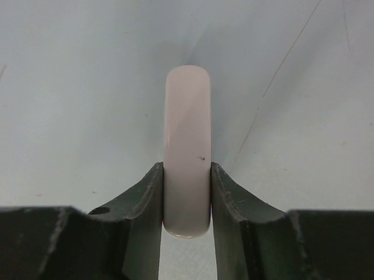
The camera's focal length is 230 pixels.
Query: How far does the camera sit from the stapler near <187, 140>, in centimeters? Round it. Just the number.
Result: 13
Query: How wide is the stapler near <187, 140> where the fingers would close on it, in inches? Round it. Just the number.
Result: 1
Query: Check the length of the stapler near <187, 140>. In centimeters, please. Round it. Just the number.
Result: 10
